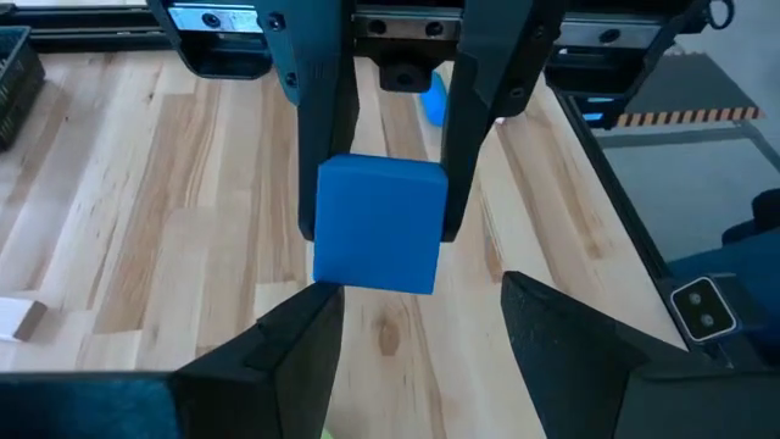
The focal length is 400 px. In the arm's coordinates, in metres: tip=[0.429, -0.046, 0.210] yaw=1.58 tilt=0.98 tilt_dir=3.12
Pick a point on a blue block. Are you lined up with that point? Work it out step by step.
Blue block: at (380, 193)
Spot straight below the gripper: (429, 292)
Offset right in the picture ≈ -0.014 m
Offset up in the picture ≈ 0.018 m
Picture right, in the arm's axes = (cos(yaw), sin(yaw)) = (cos(1.58), sin(1.58)) = (-0.009, 1.000)
Picture up, in the arm's axes = (-sin(yaw), cos(yaw)) = (-1.000, -0.009)
Move = offset right × picture right + offset up × picture up = -0.014 × (-0.009, 1.000) + 0.018 × (-1.000, -0.009) = (-0.018, -0.014) m
New position = tip + move = (0.429, -0.046) + (-0.018, -0.014) = (0.411, -0.060) m
Distance to move = √((-0.018)² + (-0.014)²) = 0.023 m
Lined up (within 0.02 m)? 0.023 ≥ 0.02, so no
